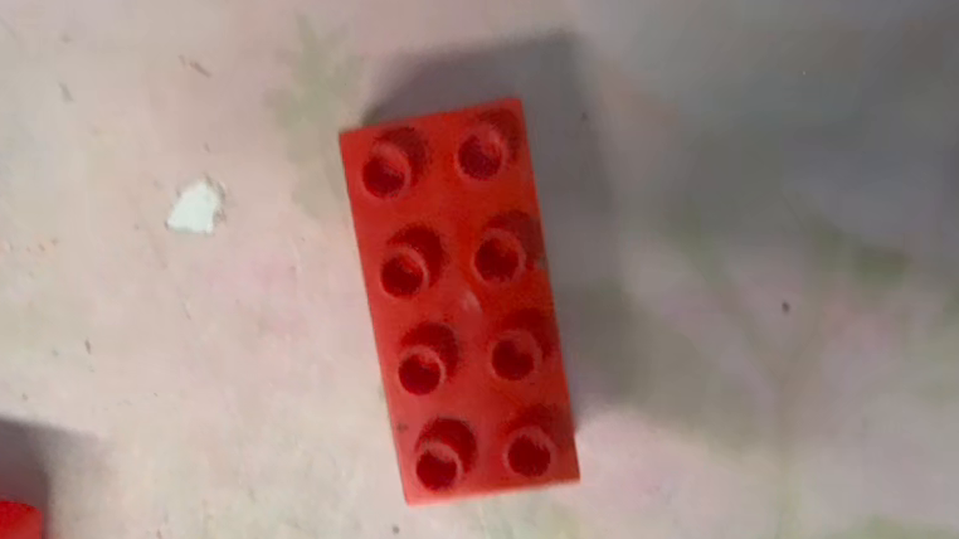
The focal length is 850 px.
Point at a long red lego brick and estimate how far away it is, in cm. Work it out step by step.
Pixel: (448, 226)
Edge pixels: (430, 116), (494, 490)
Span in pixels = √((494 − 430)² + (490 − 116)²) = 379 px
Actual span ≈ 6.3 cm
Distance from the camera = focal length × actual span ÷ span in pixels = 850 × 6.3 ÷ 379 = 14.1 cm
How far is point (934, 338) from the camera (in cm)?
15.9
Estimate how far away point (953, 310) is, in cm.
15.8
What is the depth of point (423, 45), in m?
0.162
